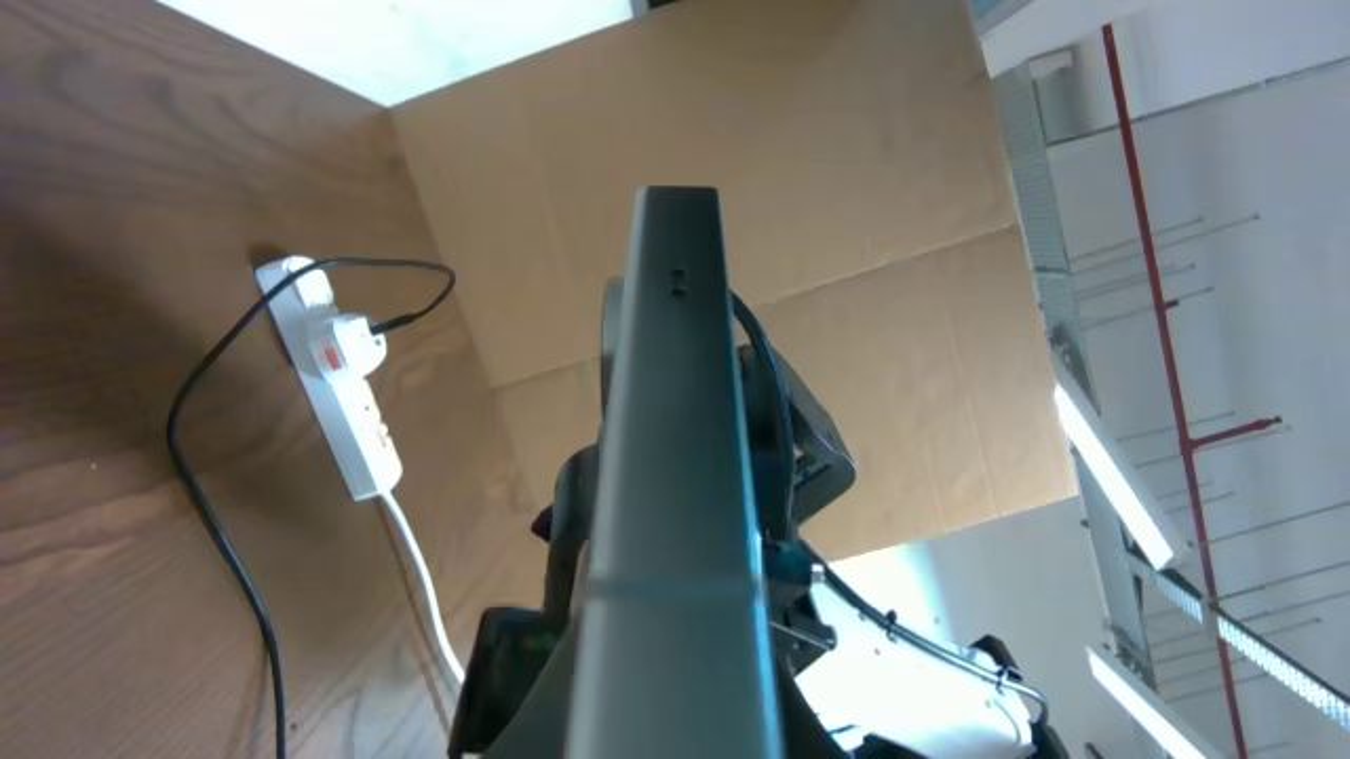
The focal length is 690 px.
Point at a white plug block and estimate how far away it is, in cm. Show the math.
Location: (321, 329)
Endpoints: (304, 275), (396, 481)
Size in pixels = √((396 - 304)² + (481 - 275)²) = 226 px
Physical size ≈ 18.7 cm
Distance = focal length · physical size / size in pixels = 690 · 18.7 / 226 = 57.1 cm
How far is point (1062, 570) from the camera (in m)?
3.581
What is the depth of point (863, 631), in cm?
35.0
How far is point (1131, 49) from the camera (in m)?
2.682
